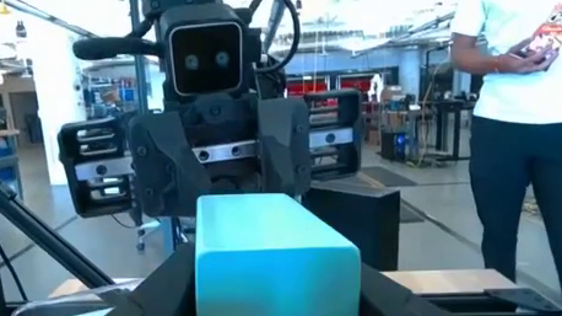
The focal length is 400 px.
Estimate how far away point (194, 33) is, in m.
0.225
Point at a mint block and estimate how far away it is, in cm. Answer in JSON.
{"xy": [276, 296], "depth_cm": 7.2}
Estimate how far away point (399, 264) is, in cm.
256.4
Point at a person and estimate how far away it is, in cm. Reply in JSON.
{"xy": [531, 123], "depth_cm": 127.1}
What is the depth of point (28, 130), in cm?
538.6
